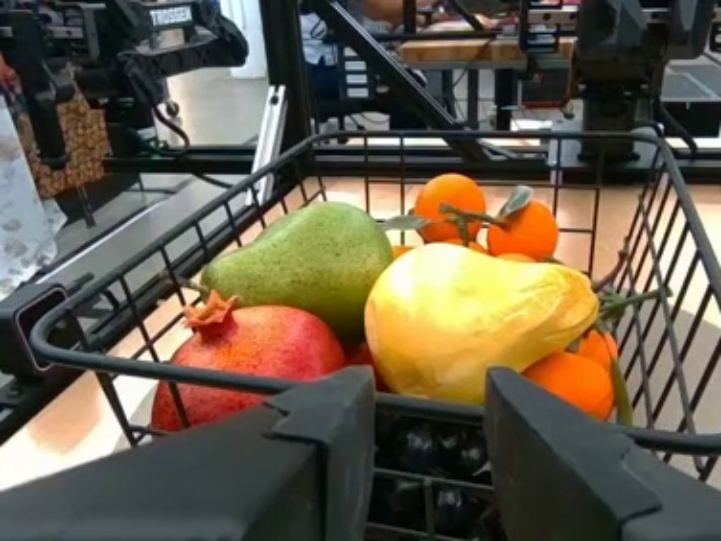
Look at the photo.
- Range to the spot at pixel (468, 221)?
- It's roughly 353 millimeters from the lens.
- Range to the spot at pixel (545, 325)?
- It's roughly 238 millimeters from the lens.
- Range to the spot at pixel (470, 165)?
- It's roughly 709 millimeters from the lens.
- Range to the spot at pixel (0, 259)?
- It's roughly 2704 millimeters from the lens.
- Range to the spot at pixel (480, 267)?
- It's roughly 253 millimeters from the lens.
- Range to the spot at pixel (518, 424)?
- It's roughly 88 millimeters from the lens.
